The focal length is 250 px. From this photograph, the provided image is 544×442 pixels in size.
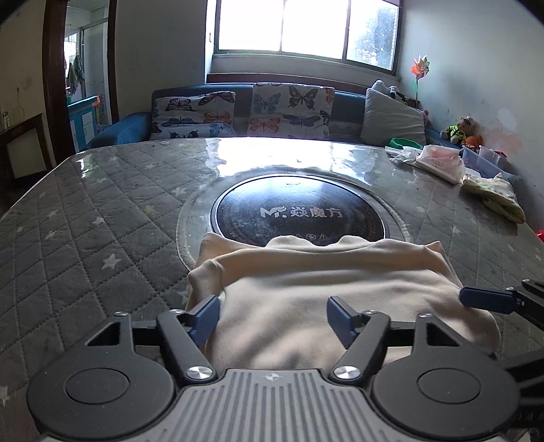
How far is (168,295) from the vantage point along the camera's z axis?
212mm

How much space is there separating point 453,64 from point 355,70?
109.8 centimetres

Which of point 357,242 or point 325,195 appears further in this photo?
point 325,195

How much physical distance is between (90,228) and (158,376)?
31.8 cm

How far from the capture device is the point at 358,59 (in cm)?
221.4

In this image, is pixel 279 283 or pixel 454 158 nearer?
pixel 279 283

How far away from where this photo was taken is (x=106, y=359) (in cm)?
5.5

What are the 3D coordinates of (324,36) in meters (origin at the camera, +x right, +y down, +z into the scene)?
(0.554, -2.194, 2.044)

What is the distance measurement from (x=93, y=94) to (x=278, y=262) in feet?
14.475

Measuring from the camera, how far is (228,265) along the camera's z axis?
21.6 centimetres

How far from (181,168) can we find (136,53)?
1.894 meters

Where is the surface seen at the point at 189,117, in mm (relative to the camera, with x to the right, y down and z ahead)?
(-591, -862, 1565)

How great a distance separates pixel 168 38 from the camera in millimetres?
1367

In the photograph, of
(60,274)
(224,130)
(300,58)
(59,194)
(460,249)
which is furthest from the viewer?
(300,58)

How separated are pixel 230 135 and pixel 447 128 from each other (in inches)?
70.94

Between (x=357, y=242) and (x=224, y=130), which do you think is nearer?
(x=357, y=242)

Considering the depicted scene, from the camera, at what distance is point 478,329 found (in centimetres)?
15.7

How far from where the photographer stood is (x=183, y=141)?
563 mm

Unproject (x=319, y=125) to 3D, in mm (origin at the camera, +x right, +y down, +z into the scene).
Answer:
(339, -847, 1736)

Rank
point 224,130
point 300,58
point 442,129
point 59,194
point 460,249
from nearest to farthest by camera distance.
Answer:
1. point 460,249
2. point 59,194
3. point 224,130
4. point 442,129
5. point 300,58

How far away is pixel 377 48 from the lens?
6.954 ft

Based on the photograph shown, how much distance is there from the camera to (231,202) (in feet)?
1.156

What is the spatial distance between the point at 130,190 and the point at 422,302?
426mm
